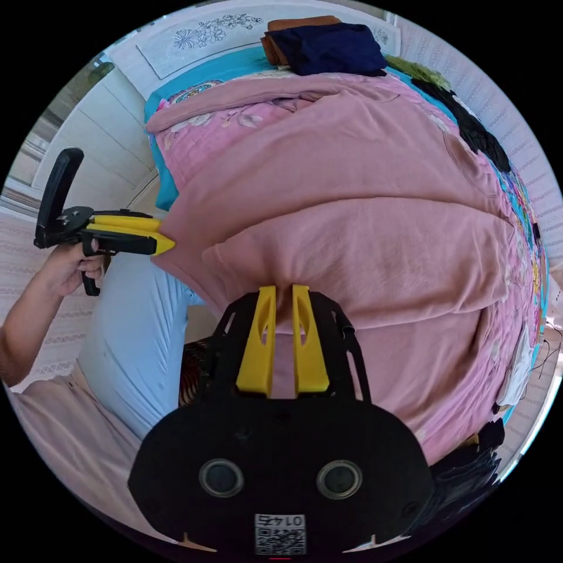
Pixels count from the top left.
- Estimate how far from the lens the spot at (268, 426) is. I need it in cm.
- 4 cm
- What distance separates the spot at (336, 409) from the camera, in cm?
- 5 cm
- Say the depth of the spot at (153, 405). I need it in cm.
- 15 cm
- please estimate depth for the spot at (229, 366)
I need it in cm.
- 6 cm
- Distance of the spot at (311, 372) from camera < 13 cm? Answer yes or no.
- yes
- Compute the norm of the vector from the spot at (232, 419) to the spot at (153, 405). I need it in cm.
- 23 cm
